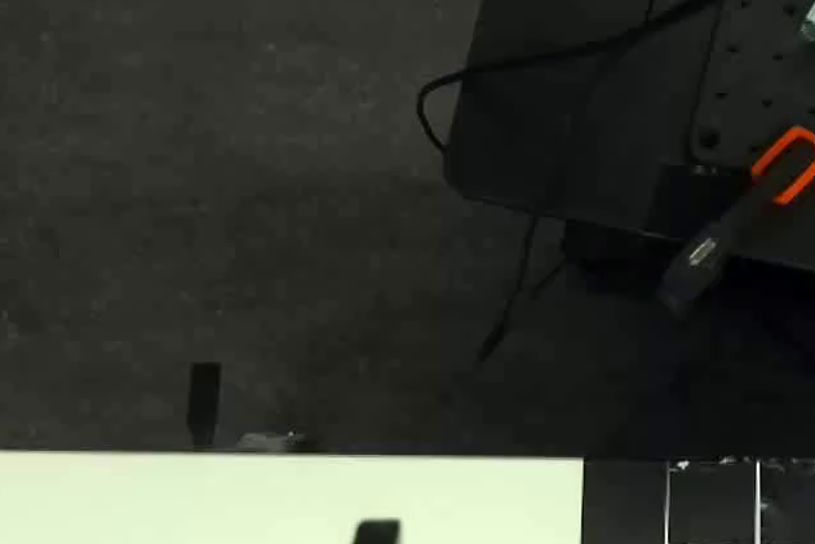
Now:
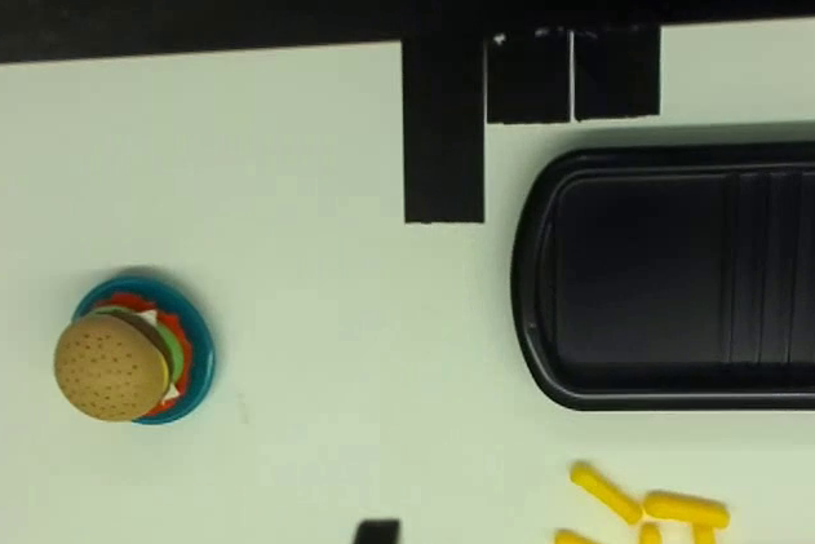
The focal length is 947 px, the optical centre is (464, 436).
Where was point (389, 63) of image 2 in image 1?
[569, 481]
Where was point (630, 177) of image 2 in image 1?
out of view
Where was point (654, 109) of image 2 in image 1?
out of view
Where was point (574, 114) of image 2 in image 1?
[759, 543]
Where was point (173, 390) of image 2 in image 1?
out of view
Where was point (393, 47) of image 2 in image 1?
[574, 465]
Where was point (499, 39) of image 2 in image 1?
[682, 465]
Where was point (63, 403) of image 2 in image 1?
out of view
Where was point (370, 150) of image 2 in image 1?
out of view
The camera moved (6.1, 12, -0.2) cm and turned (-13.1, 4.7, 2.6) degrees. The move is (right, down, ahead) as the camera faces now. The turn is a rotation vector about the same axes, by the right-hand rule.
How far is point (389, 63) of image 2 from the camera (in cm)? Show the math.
In image 1: (569, 481)
Lens distortion: small
Corrected for the turn = (569, 481) rotated by (13.1, -4.7, -2.6) degrees = (489, 260)
Shift in y = 260 - 63 = 197 px
Pixels from centre = 260 - 436 = -176 px
Depth = (focal length · move down - pixels from centre · move ahead) / shift = (947 · 12 - (-176) · (-0.2)) / 197 = (11364 - 35.2) / 197 = 11328.8 / 197 = 57.5 cm
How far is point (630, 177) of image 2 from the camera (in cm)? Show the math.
In image 1: out of view, so can't triangulate
Depth by eye ≈ 55.5 cm
